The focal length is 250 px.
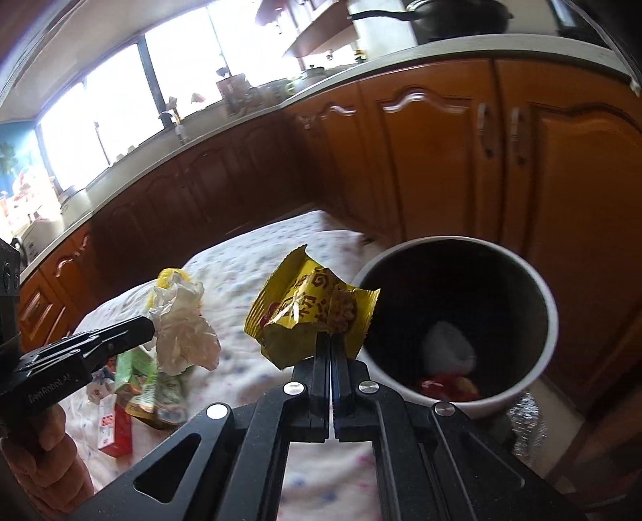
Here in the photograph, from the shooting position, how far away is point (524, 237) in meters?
0.388

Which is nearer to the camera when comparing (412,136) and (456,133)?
(456,133)

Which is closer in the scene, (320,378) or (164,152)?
(320,378)

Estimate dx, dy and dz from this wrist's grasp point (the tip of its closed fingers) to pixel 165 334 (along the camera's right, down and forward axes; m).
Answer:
(-0.119, 0.007, 0.021)

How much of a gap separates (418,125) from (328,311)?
1.938ft

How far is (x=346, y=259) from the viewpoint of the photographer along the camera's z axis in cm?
34.6

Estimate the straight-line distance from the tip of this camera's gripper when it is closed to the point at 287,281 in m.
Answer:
0.040

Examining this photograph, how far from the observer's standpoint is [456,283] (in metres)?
0.284

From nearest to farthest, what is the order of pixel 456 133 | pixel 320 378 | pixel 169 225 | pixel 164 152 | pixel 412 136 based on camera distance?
pixel 320 378 < pixel 456 133 < pixel 412 136 < pixel 169 225 < pixel 164 152

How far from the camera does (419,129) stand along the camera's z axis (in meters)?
0.503

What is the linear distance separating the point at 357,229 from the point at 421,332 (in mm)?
985

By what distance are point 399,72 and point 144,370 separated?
772 millimetres

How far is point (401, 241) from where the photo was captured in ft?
2.965

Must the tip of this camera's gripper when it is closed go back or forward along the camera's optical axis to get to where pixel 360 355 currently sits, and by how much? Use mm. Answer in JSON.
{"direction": "forward", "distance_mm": 48}

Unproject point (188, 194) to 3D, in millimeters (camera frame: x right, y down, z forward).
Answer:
(-869, -508, 1324)

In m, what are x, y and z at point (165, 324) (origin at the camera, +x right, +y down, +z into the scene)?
(-0.117, 0.036, 0.150)

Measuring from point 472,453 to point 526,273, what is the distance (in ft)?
0.745

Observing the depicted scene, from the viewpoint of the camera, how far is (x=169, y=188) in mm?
1251

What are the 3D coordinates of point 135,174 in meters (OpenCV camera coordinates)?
(-1.606, -0.845, 1.492)

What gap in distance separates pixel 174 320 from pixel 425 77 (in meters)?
0.611

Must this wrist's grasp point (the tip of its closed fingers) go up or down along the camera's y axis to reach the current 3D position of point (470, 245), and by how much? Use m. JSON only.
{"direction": "up", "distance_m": 0.071}

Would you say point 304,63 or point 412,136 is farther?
point 304,63

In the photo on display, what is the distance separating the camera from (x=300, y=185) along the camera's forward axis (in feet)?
5.269

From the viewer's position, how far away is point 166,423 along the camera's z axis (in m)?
0.189

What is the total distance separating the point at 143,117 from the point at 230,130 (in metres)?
1.120

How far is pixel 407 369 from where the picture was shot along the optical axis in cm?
28.5

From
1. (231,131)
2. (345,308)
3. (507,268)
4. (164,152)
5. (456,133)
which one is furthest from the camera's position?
(164,152)
